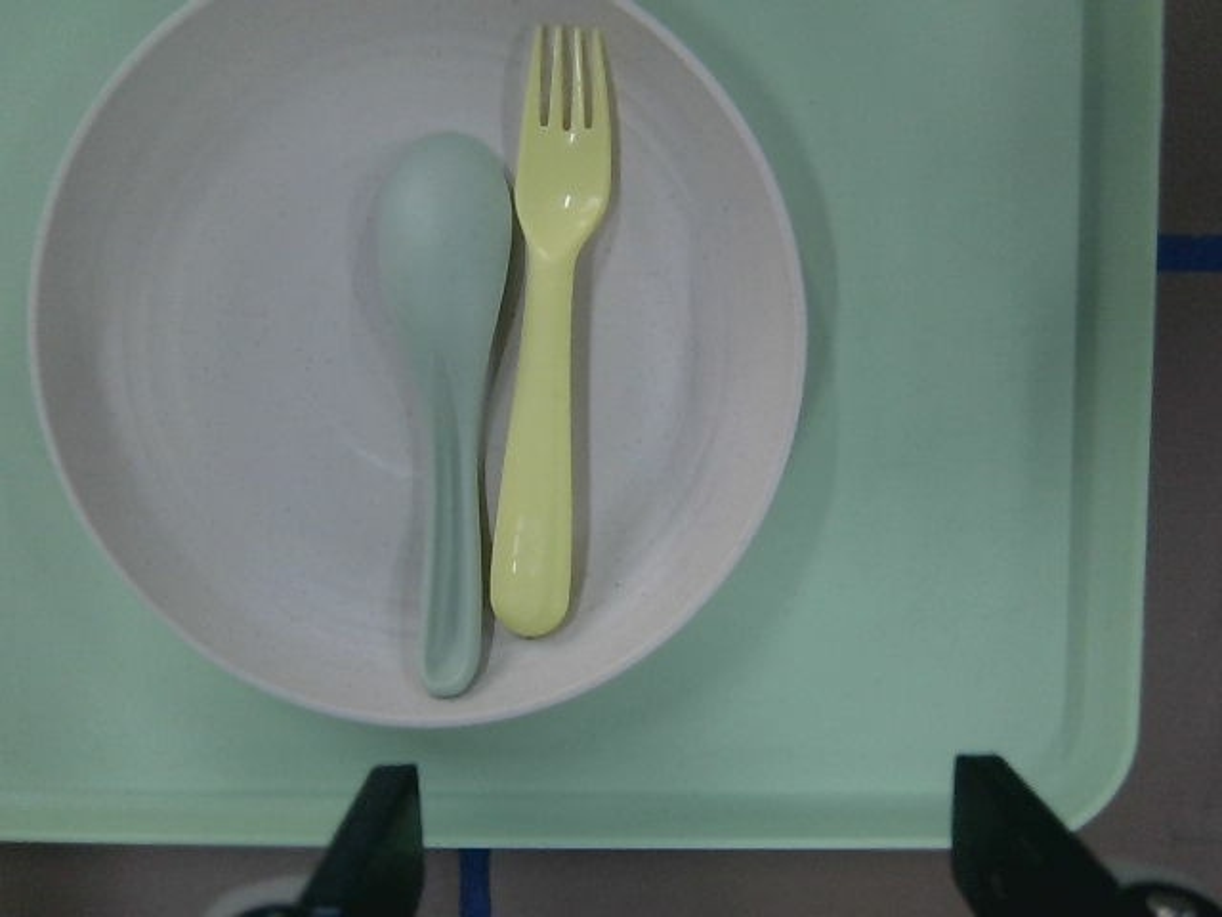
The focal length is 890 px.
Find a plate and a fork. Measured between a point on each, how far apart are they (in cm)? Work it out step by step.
Plate: pixel (226, 409), depth ≈ 25.4 cm
Fork: pixel (562, 190), depth ≈ 23.5 cm
Difference in the image plane ≈ 11.3 cm
Depth difference = 25.4 - 23.5 = 1.9 cm
Distance = sqrt(difference in the image plane^2 + depth difference^2) = sqrt(11.3^2 + 1.9^2) = 11.5 cm
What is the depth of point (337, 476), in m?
0.255
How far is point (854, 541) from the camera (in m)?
0.252
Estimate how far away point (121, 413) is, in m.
0.245
